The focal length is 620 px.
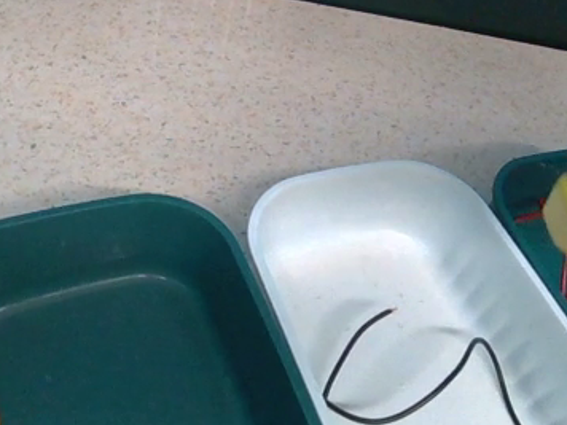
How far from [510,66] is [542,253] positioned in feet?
0.800

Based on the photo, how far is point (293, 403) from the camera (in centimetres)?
29.7

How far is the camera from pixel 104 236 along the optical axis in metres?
0.352

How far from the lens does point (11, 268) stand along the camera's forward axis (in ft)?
1.106

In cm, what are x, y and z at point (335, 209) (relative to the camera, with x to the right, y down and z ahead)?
(3.4, -0.2, 41.2)

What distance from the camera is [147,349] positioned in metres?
0.357

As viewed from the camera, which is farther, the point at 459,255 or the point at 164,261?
the point at 459,255

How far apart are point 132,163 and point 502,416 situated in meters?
0.295

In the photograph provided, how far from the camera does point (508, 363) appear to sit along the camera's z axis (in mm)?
391

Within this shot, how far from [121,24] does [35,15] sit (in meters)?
0.071

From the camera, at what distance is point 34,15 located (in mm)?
521

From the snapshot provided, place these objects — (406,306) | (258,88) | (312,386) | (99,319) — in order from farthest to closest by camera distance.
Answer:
(258,88) → (406,306) → (99,319) → (312,386)

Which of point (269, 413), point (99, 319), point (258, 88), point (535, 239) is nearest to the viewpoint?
point (269, 413)

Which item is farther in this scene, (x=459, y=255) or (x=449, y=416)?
(x=459, y=255)

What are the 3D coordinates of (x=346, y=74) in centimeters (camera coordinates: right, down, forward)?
(5.7, -12.6, 55.9)

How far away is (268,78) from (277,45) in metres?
0.051

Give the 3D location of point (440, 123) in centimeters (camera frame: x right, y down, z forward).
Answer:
(13.8, -7.9, 54.3)

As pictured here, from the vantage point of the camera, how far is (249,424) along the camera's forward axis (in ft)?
1.113

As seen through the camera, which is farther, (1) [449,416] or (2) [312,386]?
(1) [449,416]

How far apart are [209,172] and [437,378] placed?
0.688 feet

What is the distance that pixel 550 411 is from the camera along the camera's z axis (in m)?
0.366

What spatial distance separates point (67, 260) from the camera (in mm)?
353

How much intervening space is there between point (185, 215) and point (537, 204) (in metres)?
0.287
